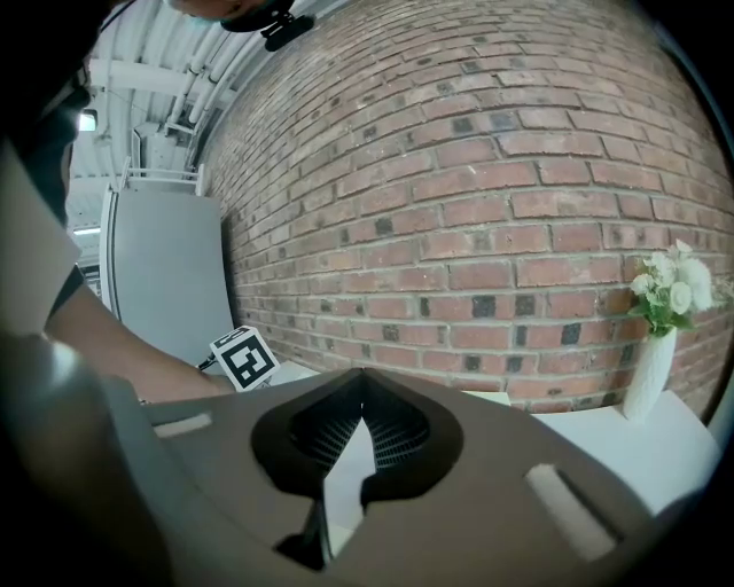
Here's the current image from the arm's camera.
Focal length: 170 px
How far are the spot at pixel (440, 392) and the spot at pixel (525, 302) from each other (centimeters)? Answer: 29.6
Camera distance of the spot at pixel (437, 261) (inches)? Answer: 12.2
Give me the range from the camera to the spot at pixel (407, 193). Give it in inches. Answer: 12.4
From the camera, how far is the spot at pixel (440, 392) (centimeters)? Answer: 7.2
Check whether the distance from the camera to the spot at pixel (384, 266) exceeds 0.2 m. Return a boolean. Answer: True
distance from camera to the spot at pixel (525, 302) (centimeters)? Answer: 24.1
